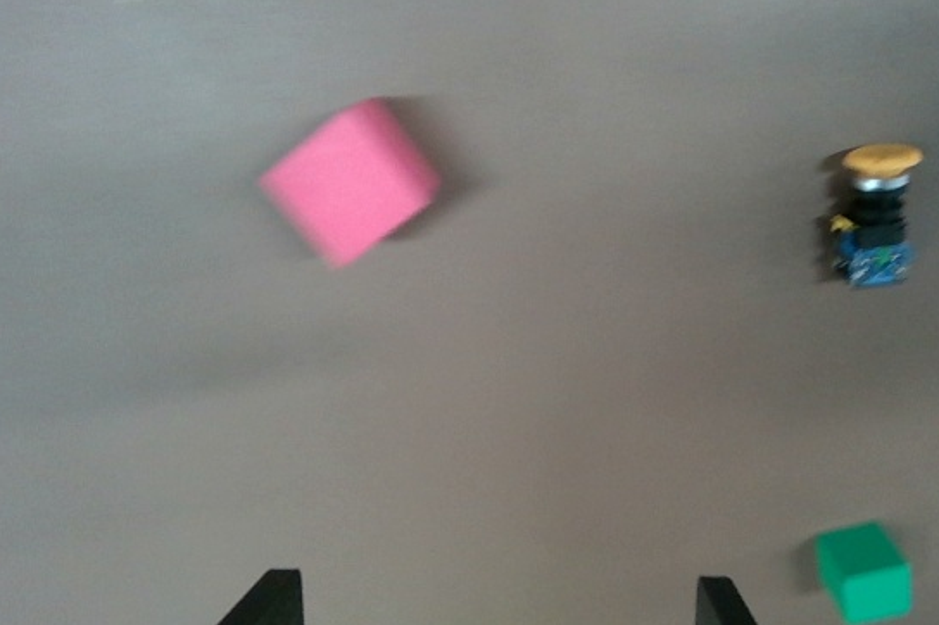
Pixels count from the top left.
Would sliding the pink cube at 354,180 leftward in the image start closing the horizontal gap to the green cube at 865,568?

no

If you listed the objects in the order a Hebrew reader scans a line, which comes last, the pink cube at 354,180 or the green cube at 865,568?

the pink cube

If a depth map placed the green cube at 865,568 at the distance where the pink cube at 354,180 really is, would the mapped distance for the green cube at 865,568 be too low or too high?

too low

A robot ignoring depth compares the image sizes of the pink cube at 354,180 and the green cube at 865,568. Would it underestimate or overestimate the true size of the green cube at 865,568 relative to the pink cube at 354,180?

underestimate

